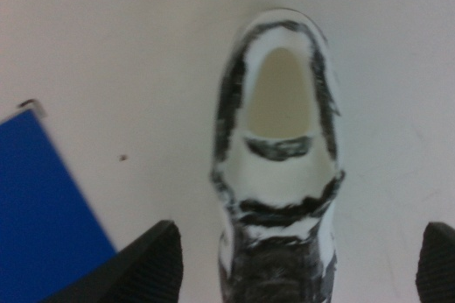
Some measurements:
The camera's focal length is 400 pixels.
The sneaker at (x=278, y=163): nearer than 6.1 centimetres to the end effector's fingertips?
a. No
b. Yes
b. Yes
